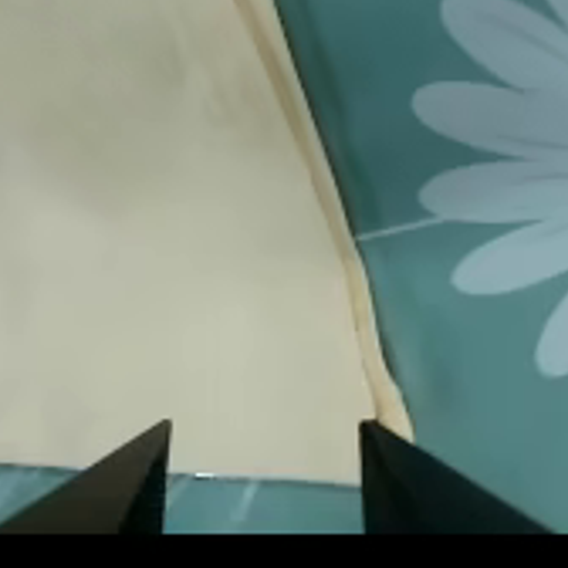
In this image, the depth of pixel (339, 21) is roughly 17.8 cm.
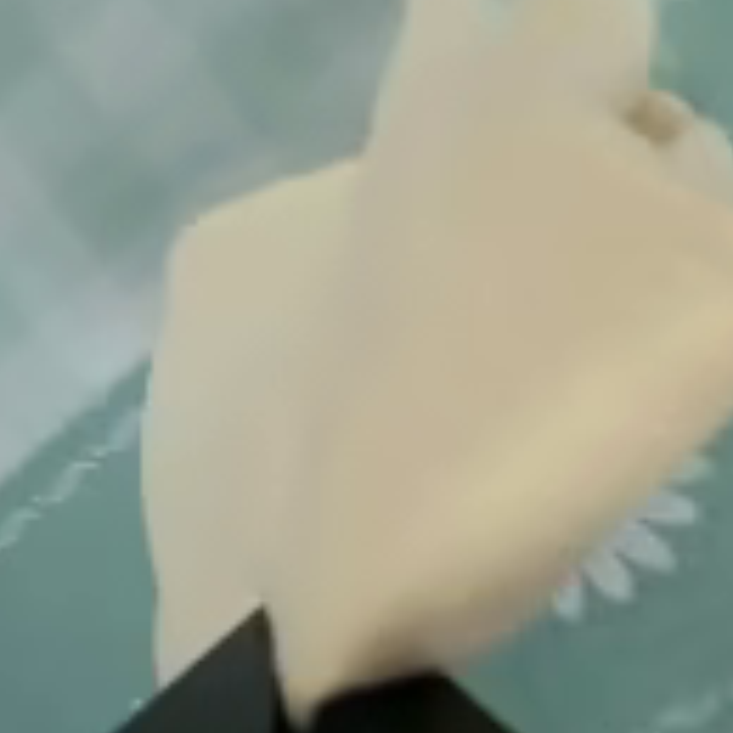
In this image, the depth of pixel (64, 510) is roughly 55.4 cm.
